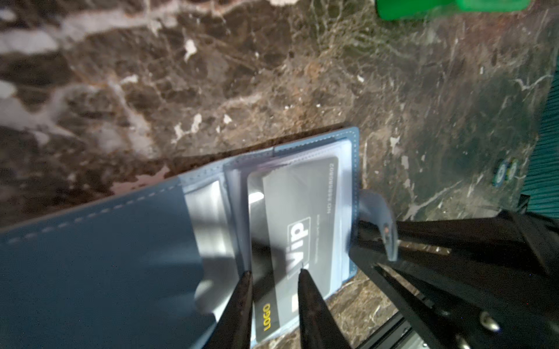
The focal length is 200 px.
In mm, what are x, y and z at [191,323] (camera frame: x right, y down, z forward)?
(-35, 62, 84)

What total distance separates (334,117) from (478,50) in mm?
189

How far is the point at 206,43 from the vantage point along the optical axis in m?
0.07

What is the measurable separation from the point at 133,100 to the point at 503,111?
38.9cm

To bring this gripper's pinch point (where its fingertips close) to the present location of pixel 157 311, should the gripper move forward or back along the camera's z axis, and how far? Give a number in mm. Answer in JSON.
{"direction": "back", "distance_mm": 17}

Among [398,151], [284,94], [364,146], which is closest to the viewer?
[284,94]

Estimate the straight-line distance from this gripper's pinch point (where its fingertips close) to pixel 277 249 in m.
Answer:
0.01

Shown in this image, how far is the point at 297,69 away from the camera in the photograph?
95 mm

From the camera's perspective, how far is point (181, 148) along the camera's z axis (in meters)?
0.08

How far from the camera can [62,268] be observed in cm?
6.2

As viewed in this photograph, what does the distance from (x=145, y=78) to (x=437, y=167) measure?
0.779ft

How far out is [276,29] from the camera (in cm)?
8.6

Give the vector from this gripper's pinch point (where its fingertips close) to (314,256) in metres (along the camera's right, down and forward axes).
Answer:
(0.023, -0.005, 0.015)

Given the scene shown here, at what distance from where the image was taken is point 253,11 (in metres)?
0.08

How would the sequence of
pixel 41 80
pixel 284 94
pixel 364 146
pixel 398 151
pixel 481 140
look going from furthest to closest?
1. pixel 481 140
2. pixel 398 151
3. pixel 364 146
4. pixel 284 94
5. pixel 41 80

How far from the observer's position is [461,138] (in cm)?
20.4

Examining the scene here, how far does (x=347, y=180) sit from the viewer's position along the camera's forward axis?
114 millimetres

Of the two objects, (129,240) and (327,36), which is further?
(327,36)

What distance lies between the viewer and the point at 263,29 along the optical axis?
0.274ft

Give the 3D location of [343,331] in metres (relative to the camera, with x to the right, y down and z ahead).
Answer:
(0.058, 0.127, 0.163)

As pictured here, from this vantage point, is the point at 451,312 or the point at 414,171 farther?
the point at 414,171

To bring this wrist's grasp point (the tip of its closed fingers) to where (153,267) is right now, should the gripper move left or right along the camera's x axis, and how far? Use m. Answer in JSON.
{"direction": "left", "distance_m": 0.044}

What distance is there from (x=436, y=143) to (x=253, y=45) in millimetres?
186

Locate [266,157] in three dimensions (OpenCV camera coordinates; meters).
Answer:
(-0.003, -0.005, 0.090)

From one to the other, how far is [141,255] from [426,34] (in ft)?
0.68

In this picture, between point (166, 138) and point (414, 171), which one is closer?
point (166, 138)

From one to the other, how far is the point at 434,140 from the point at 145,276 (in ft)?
0.74
